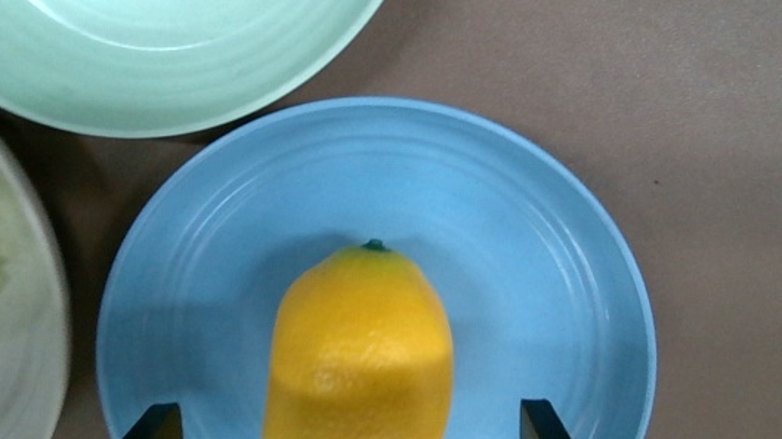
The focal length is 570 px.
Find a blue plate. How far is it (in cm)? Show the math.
Pixel: (528, 263)
Opposite edges: (99, 326), (652, 326)
Size in pixels = 652 - 99 = 553 px
Physical size: about 18.9 cm
Depth = focal length * physical size / size in pixels = 570 * 18.9 / 553 = 19.5 cm
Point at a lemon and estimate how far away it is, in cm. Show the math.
Pixel: (361, 379)
Opposite edges: (271, 367), (452, 387)
Size in pixels = sqrt((452 - 271)^2 + (387 - 367)^2) = 182 px
Physical size: about 5.5 cm
Depth = focal length * physical size / size in pixels = 570 * 5.5 / 182 = 17.2 cm
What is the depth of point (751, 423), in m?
0.230
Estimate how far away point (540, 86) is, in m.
0.208
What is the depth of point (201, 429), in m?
0.221
